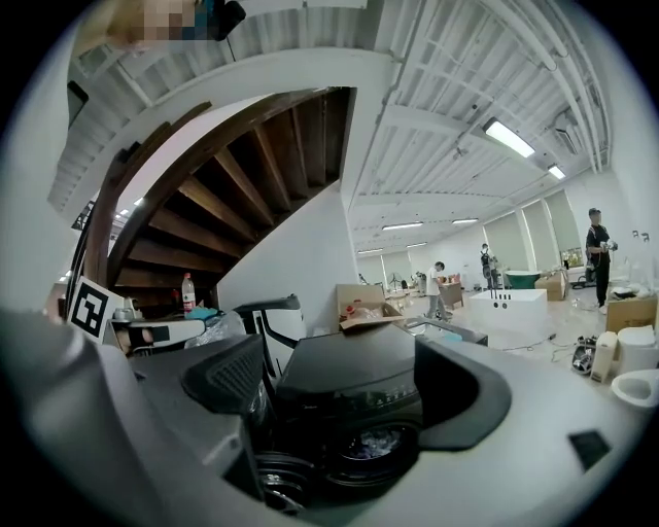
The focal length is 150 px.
When you look at this picture and think about how far things are from the camera, which would you say is nearer, the surface at [427, 151] or the surface at [423, 195]? Tell me briefly.
Answer: The surface at [427, 151] is the nearer one.
Can you measure the surface at [247, 186] to the surface at [423, 195]? Tell me briefly.
Answer: Somewhere around 3.21 m.
How far do you reckon the surface at [427, 151] is from the surface at [233, 240]? Tell me briefly.
Answer: Roughly 2.67 m.
What distance is the surface at [233, 240] from the camera at? Tell me briefly.
Answer: I'd estimate 1.55 m.
